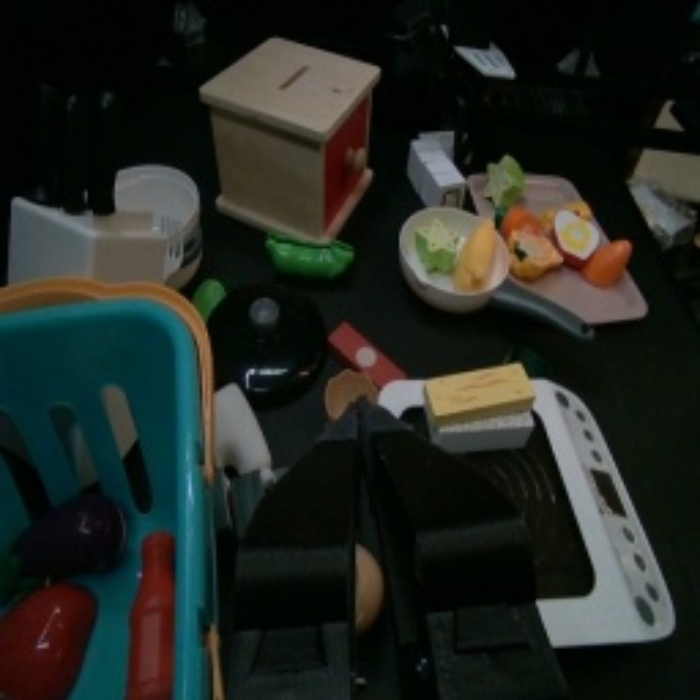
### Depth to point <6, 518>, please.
It's about 277 mm away.

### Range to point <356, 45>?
726 mm.

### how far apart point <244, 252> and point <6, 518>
Best guess: 319 mm.

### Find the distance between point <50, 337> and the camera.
246 mm or so.

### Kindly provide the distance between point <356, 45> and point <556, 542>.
668 mm or so.

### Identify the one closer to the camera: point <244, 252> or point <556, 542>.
Going with point <556, 542>.

